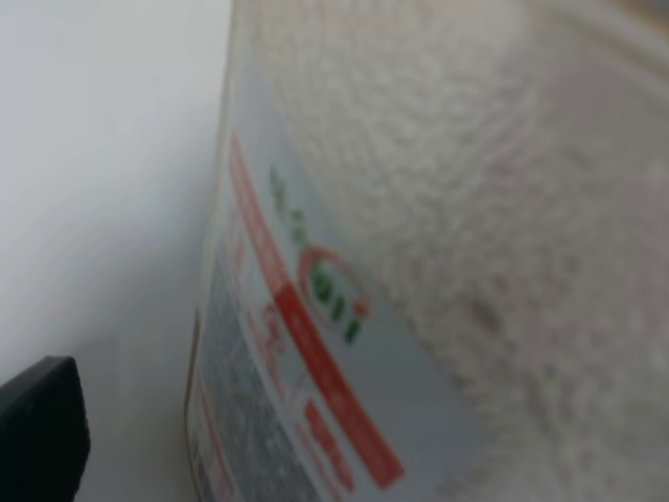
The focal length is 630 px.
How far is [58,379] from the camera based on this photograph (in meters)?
0.108

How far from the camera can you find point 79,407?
0.106 metres

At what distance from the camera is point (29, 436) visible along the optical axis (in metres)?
0.092

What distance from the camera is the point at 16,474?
87 mm

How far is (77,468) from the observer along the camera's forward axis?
0.106 m

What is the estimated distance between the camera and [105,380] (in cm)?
15.8

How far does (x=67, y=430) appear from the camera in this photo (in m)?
0.106
